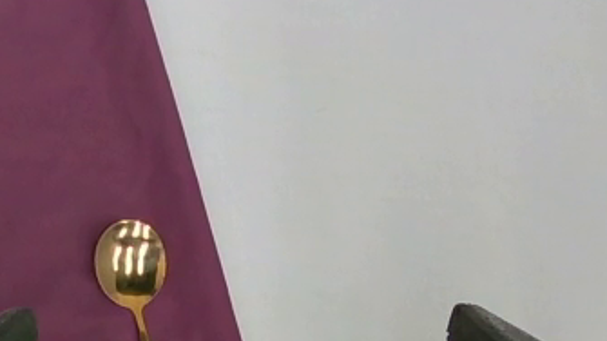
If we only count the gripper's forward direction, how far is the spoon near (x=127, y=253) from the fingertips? Around 15.5 cm
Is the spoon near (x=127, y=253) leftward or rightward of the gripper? Left
